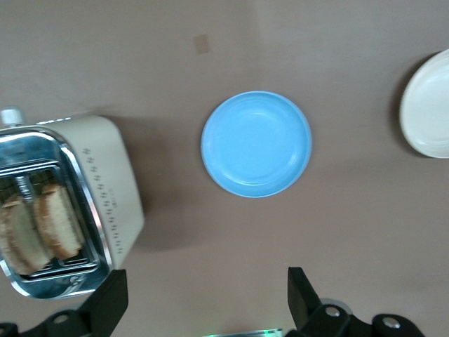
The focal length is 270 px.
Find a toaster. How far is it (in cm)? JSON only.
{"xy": [78, 154], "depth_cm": 35.3}
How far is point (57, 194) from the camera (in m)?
0.344
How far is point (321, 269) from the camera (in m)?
0.605
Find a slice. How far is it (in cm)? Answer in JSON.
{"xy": [58, 226], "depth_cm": 33.7}
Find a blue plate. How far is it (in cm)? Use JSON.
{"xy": [256, 140], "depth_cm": 51.2}
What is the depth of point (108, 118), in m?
0.502
